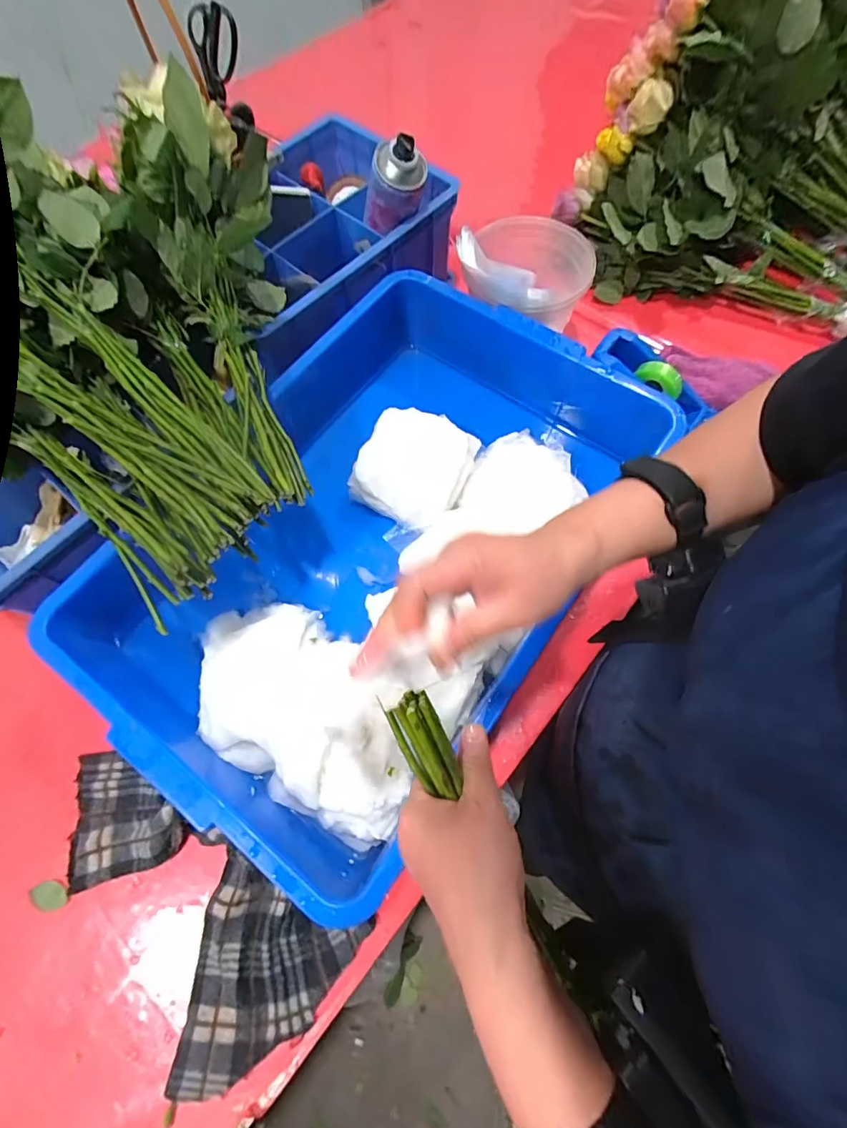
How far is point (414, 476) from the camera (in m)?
0.540
